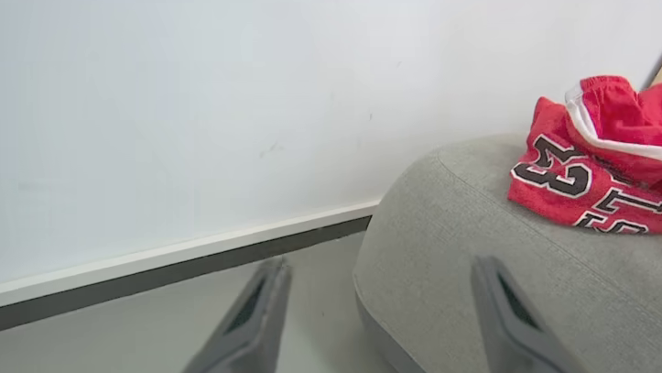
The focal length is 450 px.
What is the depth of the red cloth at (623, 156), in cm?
44.1
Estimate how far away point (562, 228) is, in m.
0.44
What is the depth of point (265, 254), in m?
0.78
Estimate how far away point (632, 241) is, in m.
0.43
